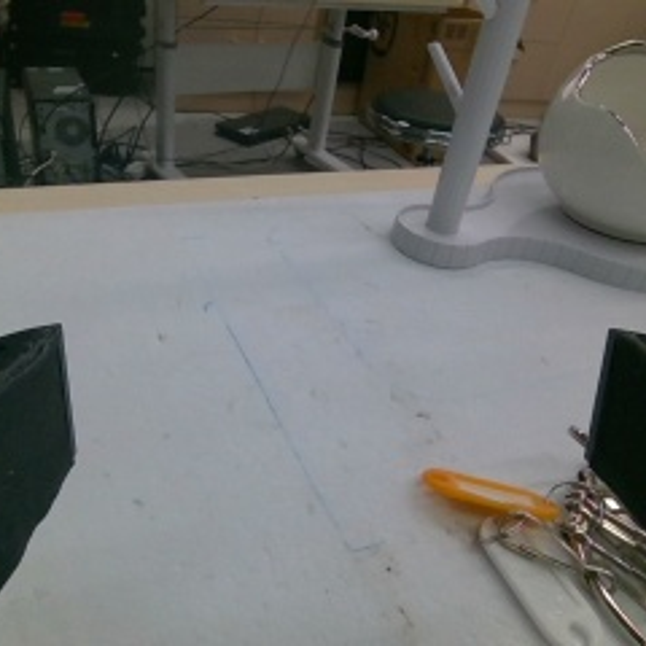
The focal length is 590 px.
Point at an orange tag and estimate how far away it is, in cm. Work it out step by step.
Location: (488, 491)
Endpoints: (422, 482), (559, 514)
Apparent size = sqrt((559 - 422)^2 + (514 - 482)^2) = 141 px
Physical size: about 4.8 cm
Depth = focal length * physical size / apparent size = 590 * 4.8 / 141 = 20.1 cm
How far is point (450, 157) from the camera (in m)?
0.337
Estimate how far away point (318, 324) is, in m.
0.294
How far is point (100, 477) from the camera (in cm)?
20.7
